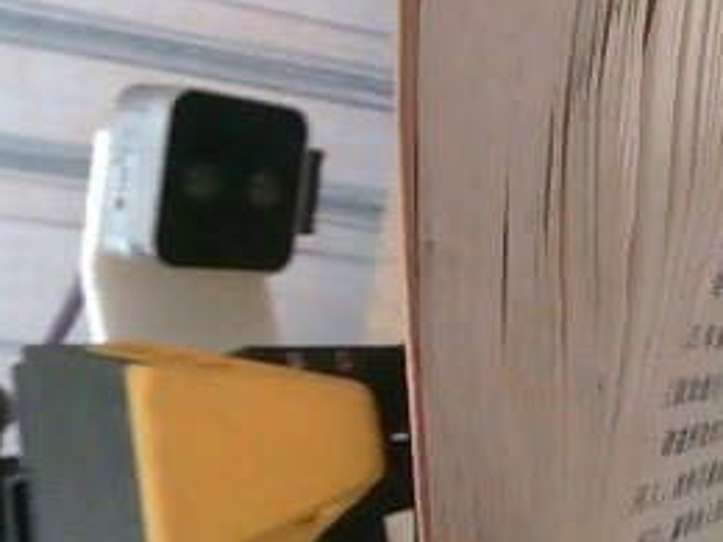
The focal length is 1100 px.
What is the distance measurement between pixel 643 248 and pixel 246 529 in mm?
85

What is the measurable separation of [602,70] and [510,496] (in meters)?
0.04

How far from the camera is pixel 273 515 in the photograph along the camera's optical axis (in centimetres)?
16.7

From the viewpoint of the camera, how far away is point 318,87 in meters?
0.65

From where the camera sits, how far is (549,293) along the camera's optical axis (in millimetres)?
94

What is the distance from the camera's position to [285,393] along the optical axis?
17.2 centimetres

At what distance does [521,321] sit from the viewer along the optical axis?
0.294 ft

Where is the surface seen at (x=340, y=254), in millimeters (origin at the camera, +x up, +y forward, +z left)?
(11, 680, 11)

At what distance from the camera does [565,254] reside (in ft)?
0.31

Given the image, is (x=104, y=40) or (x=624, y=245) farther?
(x=104, y=40)

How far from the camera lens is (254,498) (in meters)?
0.17

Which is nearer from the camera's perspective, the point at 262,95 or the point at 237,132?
the point at 237,132

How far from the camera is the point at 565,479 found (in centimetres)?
9.7

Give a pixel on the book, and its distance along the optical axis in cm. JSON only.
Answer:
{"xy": [543, 145], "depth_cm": 9.1}

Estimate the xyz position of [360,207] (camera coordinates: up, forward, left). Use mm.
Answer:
(39, 676, -1)

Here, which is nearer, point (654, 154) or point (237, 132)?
point (654, 154)

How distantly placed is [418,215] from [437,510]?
2.1 cm

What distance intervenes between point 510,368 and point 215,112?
178mm
